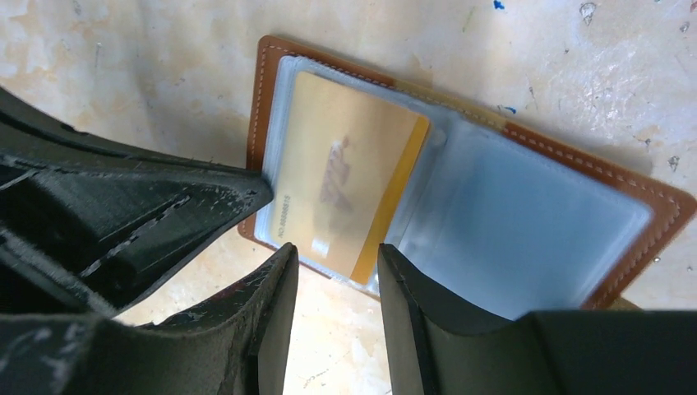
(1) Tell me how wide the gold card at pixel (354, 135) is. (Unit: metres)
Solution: That'd be about 0.054 m.
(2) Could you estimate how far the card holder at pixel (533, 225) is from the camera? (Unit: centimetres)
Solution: The camera is 12.0 cm from the card holder at pixel (533, 225).
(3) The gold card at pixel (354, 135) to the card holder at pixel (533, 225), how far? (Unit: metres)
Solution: Close to 0.071 m.
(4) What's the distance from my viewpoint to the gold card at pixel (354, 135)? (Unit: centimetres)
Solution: Somewhere near 13.6 cm.
